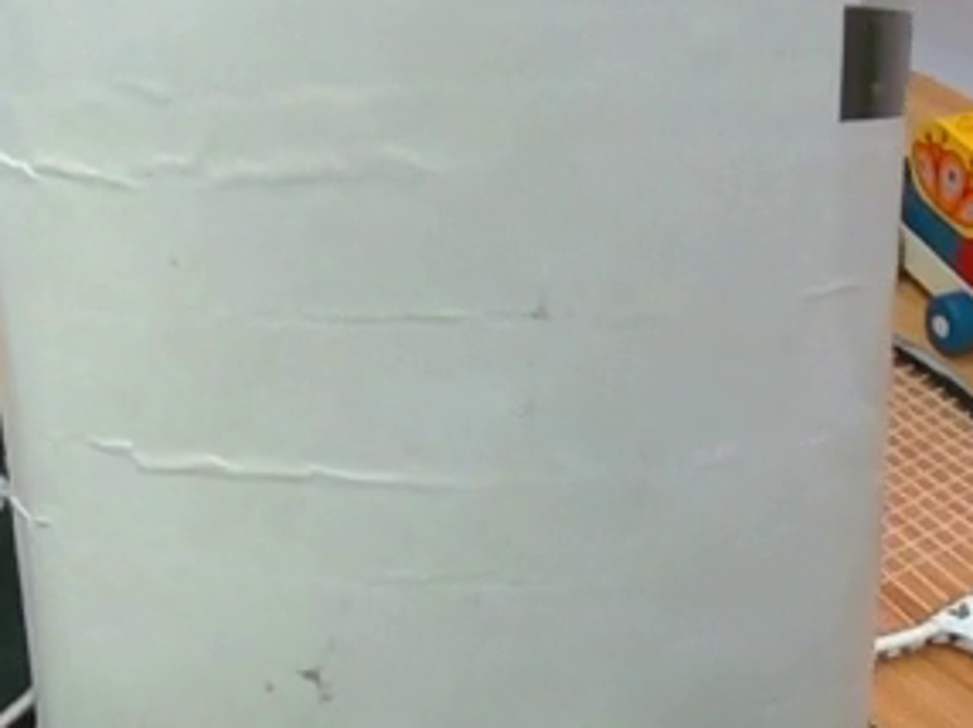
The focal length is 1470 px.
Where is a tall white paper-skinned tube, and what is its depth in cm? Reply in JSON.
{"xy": [440, 110], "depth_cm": 6.9}
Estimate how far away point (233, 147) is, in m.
0.071
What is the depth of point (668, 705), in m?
0.081
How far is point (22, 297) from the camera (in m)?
0.081
